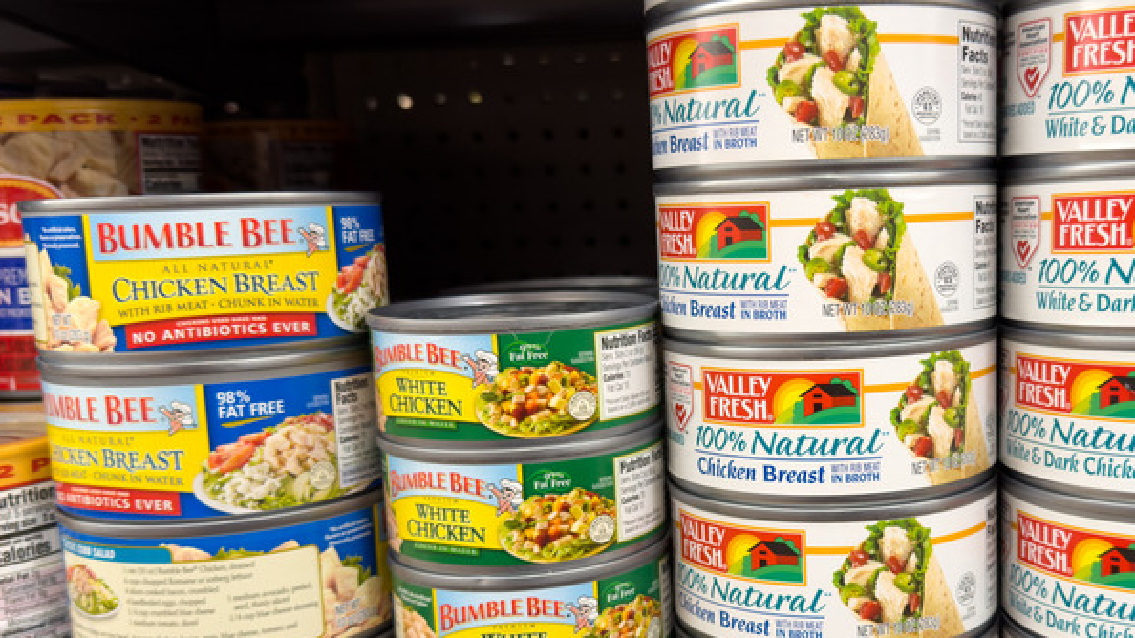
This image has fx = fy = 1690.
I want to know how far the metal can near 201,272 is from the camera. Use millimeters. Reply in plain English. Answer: I'd estimate 463 millimeters.
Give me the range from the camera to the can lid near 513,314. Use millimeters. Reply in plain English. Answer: It's roughly 496 millimeters from the lens.
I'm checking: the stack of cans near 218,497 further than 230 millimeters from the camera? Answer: Yep
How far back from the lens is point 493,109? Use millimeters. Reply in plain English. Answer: Its depth is about 647 millimeters.
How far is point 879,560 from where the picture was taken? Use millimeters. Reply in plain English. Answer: Estimated at 465 millimeters.
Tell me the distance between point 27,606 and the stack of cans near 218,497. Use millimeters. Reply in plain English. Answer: Roughly 76 millimeters.
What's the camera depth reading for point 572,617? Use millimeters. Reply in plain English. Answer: It's roughly 476 millimeters from the lens.
